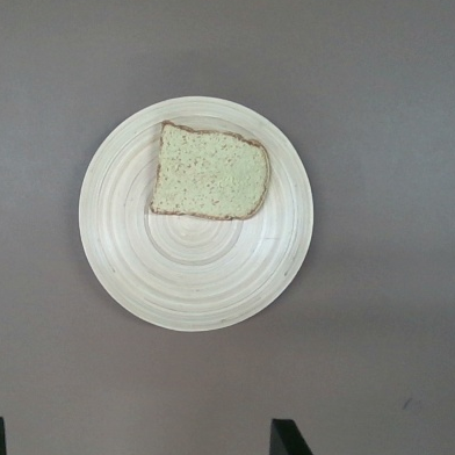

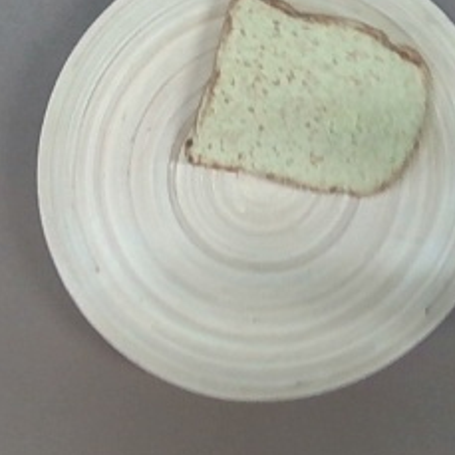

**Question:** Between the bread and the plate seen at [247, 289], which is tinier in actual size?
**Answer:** The bread

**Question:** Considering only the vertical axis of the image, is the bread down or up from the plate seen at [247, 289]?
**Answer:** Up

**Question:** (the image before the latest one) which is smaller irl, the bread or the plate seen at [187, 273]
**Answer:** The bread

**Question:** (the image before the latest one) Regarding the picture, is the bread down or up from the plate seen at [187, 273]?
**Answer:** Up

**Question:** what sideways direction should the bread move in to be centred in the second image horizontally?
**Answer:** Left

